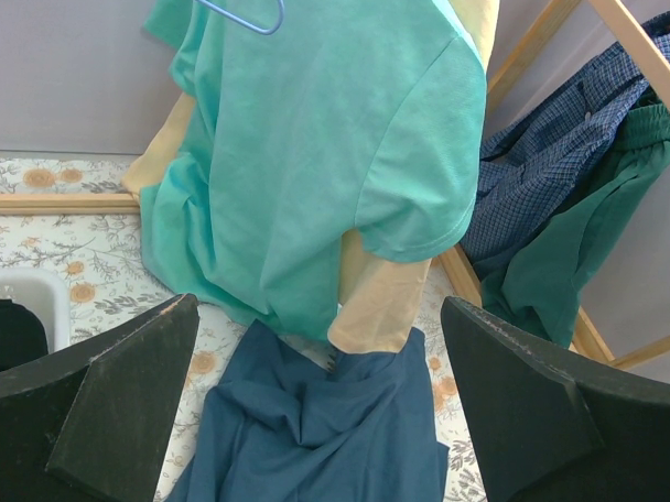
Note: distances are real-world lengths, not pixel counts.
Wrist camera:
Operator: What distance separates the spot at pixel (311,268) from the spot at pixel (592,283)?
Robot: 66.4 cm.
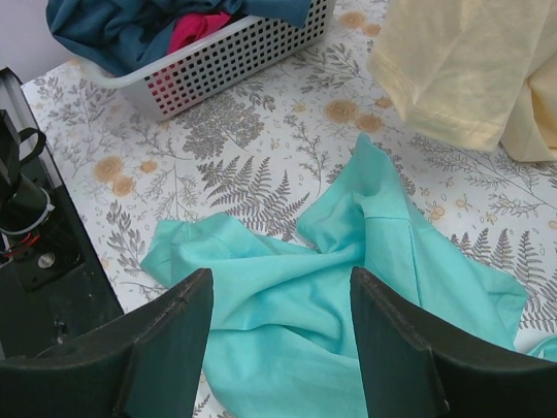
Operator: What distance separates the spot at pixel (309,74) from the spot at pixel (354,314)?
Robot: 47.0 cm.
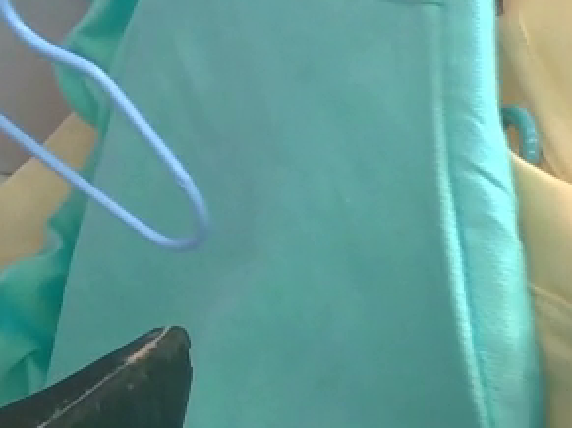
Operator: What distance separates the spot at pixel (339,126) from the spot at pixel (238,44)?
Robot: 7.5 cm.
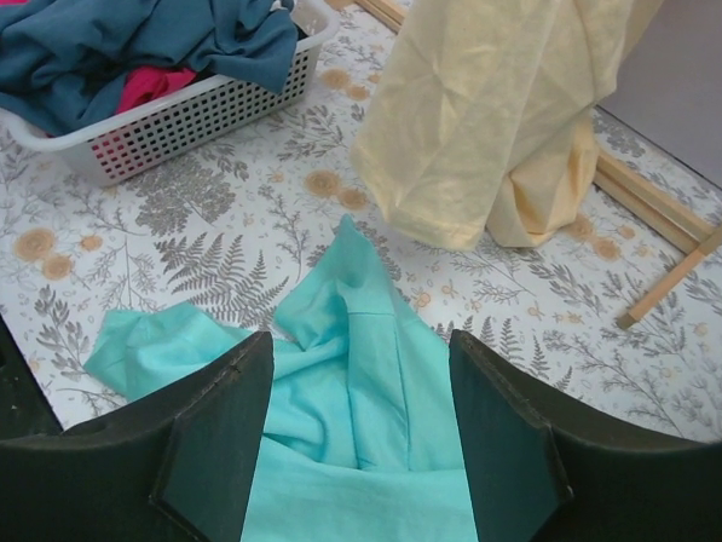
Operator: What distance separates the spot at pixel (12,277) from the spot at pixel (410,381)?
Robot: 40.1 cm.
